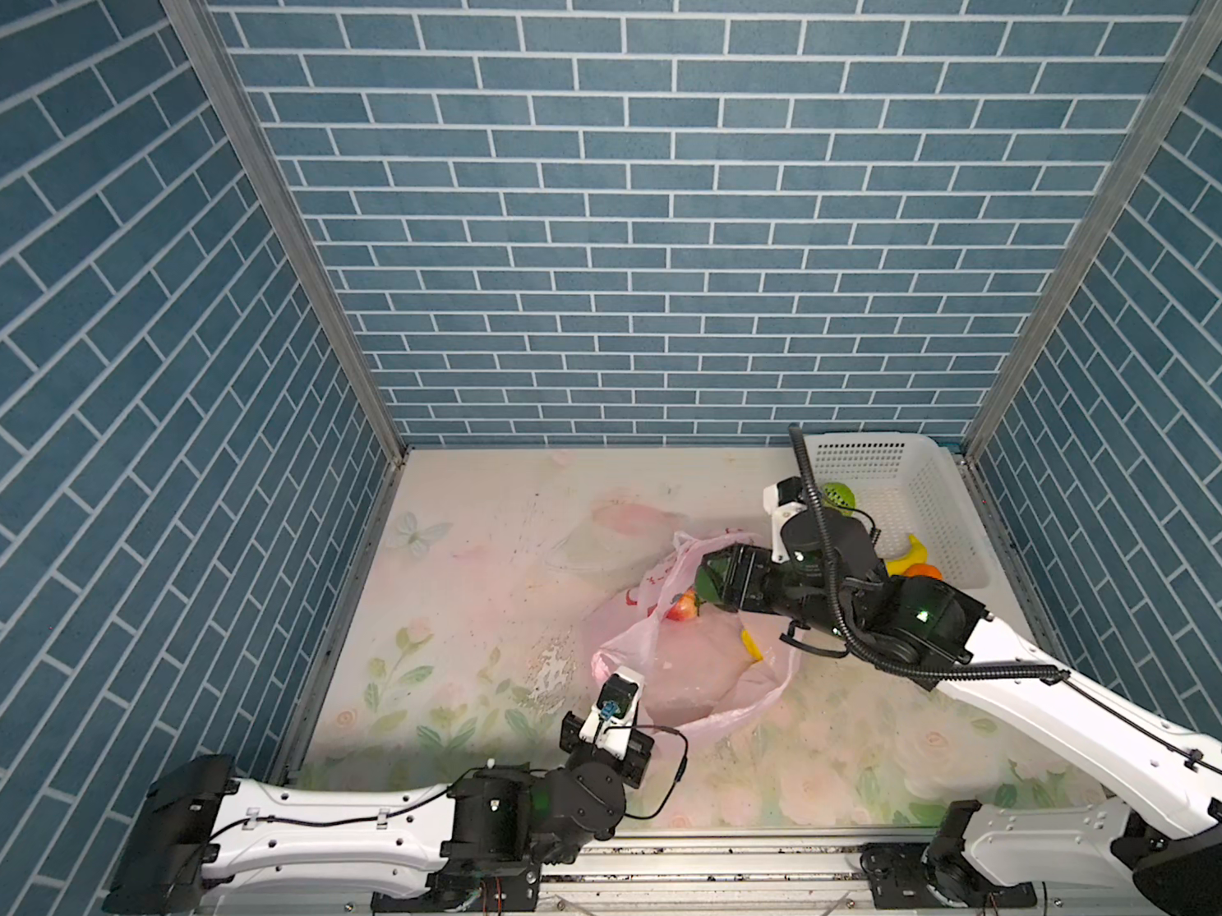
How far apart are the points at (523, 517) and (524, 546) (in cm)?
7.0
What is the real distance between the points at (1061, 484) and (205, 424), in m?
1.264
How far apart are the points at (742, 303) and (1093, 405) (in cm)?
56.9
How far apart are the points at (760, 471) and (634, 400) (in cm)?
30.1
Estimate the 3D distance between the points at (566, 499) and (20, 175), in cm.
78.8
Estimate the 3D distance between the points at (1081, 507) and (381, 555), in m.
1.180
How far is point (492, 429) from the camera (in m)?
1.249
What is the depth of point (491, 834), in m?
0.547
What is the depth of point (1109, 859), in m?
0.489
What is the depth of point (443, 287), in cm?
99.9
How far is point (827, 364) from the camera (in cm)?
111.9
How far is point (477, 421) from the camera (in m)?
1.233
